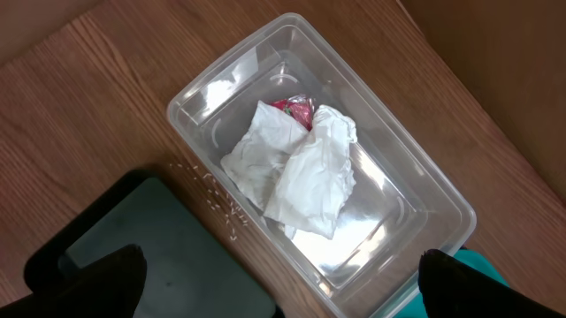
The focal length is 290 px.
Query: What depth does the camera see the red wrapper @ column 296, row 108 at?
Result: Around 38.7cm.
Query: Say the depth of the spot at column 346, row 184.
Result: 36.0cm.
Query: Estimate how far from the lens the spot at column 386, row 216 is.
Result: Maybe 40.4cm.
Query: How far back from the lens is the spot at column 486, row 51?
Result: I'd say 38.1cm.
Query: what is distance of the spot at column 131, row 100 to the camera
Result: Depth: 39.4cm.
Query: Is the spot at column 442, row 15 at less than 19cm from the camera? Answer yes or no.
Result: no
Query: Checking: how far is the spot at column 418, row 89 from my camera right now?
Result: Close to 43.3cm.
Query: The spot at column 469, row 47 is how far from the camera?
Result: About 40.0cm from the camera.
